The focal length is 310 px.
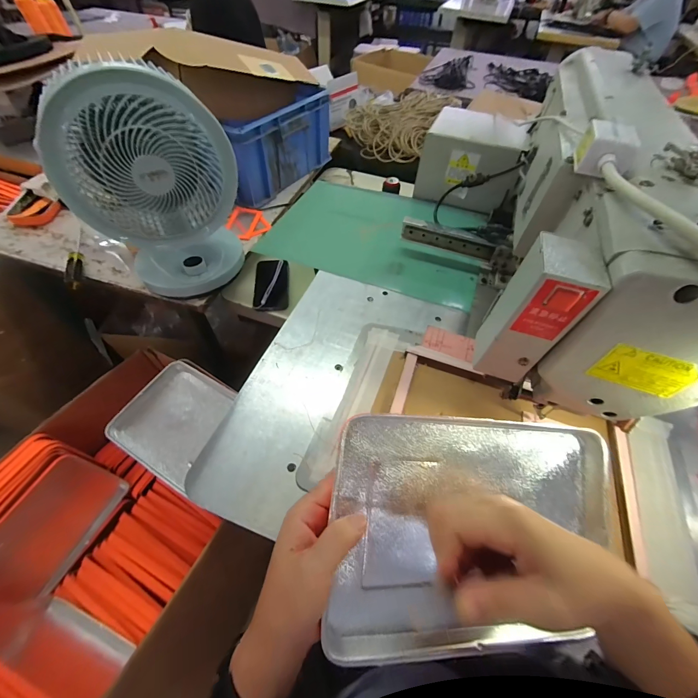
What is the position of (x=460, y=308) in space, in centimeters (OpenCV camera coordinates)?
(18.0, -6.5, 50.4)

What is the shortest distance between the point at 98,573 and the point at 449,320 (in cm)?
84.3

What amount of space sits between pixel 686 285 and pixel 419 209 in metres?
0.57

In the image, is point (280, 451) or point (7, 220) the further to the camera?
point (7, 220)

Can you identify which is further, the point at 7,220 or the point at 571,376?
the point at 7,220

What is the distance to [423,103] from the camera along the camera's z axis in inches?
41.14

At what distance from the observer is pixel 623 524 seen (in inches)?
13.10

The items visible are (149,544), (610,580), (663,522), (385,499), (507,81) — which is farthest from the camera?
(507,81)

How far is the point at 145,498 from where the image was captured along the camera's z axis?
0.71 metres

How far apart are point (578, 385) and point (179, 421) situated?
24.02 inches

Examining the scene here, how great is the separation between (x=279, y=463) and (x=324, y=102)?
33.07 inches

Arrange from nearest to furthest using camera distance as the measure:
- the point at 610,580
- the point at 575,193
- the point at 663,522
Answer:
the point at 610,580
the point at 575,193
the point at 663,522

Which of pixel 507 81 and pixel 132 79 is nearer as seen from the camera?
pixel 132 79

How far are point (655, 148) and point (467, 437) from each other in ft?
1.06

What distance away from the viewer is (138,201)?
445 millimetres

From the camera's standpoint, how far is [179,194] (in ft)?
1.54

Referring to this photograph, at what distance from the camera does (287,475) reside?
1.165ft

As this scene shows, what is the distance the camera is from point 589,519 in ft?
0.97

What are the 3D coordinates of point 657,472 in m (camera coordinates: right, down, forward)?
(0.364, 0.145, 0.367)

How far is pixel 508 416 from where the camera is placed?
0.41 metres

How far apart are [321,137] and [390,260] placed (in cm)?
47.7

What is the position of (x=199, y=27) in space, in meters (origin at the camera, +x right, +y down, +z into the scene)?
(-0.691, -1.486, 1.439)

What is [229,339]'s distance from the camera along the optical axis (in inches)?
33.62
